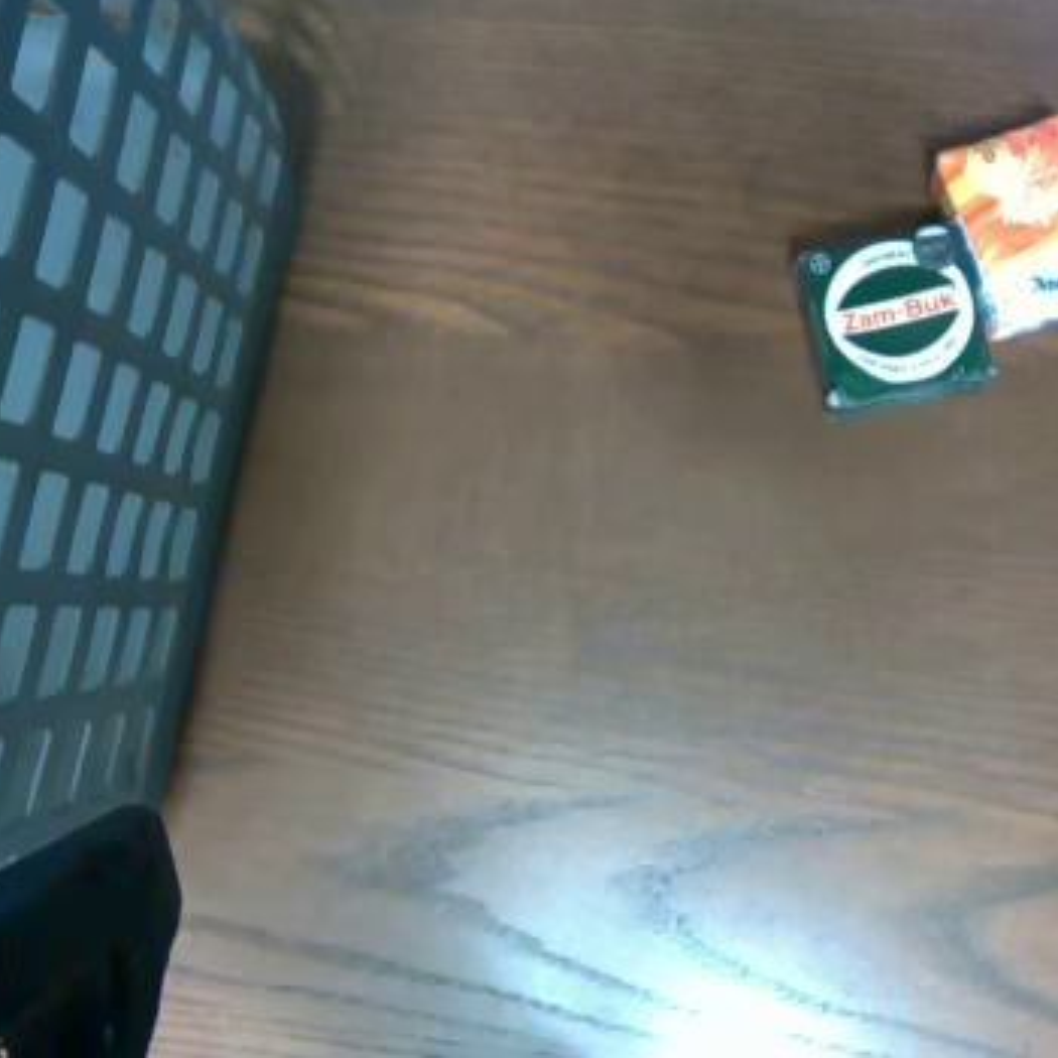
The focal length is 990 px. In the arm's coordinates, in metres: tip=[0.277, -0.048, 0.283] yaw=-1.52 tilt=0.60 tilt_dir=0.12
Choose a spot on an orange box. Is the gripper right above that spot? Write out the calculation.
Orange box: at (1014, 179)
Spot straight below the gripper: (667, 712)
Error right in the image ~ 0.132 m
Error up in the image ~ 0.204 m
Image right, in the arm's axes = (cos(yaw), sin(yaw)) = (cos(-1.52), sin(-1.52)) = (0.051, -0.999)
Image up, in the arm's axes = (-sin(yaw), cos(yaw)) = (0.999, 0.051)
Move = error right * image right + error up * image up = 0.132 * (0.051, -0.999) + 0.204 * (0.999, 0.051) = (0.211, -0.121) m
Goal = tip + move = (0.277, -0.048) + (0.211, -0.121) = (0.488, -0.169) m
Distance to move = sqrt(0.211**2 + (-0.121)**2) = 0.243 m
Lined up (within 0.02 m)? 0.243 >= 0.02, so no
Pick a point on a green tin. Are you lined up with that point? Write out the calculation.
Green tin: at (887, 288)
Spot straight below the gripper: (667, 712)
Error right in the image ~ 0.083 m
Error up in the image ~ 0.162 m
Image right, in the arm's axes = (cos(yaw), sin(yaw)) = (cos(-1.52), sin(-1.52)) = (0.051, -0.999)
Image up, in the arm's axes = (-sin(yaw), cos(yaw)) = (0.999, 0.051)
Move = error right * image right + error up * image up = 0.083 * (0.051, -0.999) + 0.162 * (0.999, 0.051) = (0.166, -0.075) m
Goal = tip + move = (0.277, -0.048) + (0.166, -0.075) = (0.443, -0.123) m
Distance to move = sqrt(0.166**2 + (-0.075)**2) = 0.182 m
Lined up (within 0.02 m)? 0.182 >= 0.02, so no
